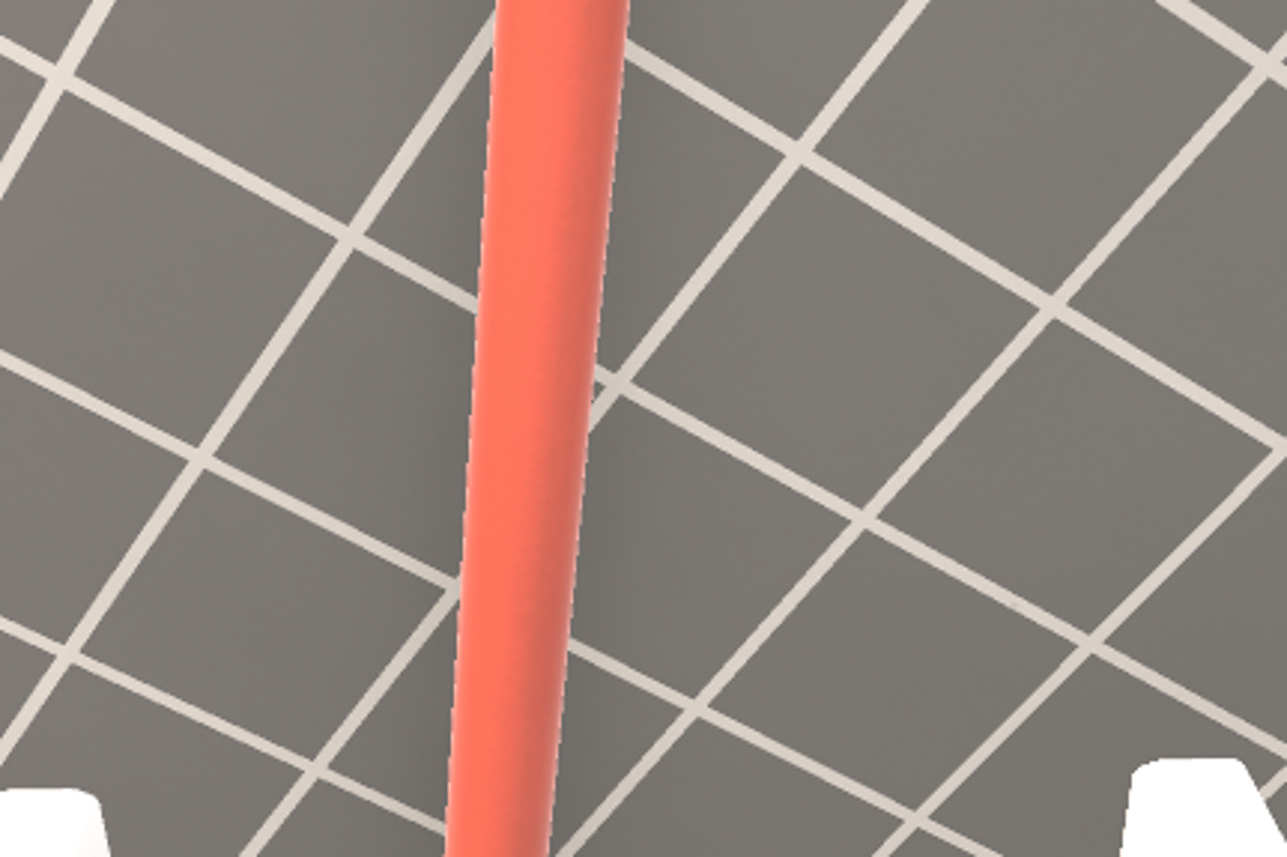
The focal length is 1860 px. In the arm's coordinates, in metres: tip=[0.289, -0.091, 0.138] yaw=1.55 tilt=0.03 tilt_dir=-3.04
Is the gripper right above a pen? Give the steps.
Pen: pixel (538, 291)
Going straight down, the gripper lands at: (606, 401)
Offset right in the picture ≈ -0.005 m
Offset up in the picture ≈ 0.017 m
Picture right, in the arm's axes = (cos(yaw), sin(yaw)) = (cos(1.55), sin(1.55)) = (0.021, 1.000)
Picture up, in the arm's axes = (-sin(yaw), cos(yaw)) = (-1.000, 0.021)
Move = offset right · picture right + offset up · picture up = -0.005 · (0.021, 1.000) + 0.017 · (-1.000, 0.021) = (-0.017, -0.005) m
Target = tip + move = (0.289, -0.091) + (-0.017, -0.005) = (0.272, -0.096) m
Length of the move = √((-0.017)² + (-0.005)²) = 0.018 m
Lined up (within 0.02 m)? 0.018 < 0.02, so yes
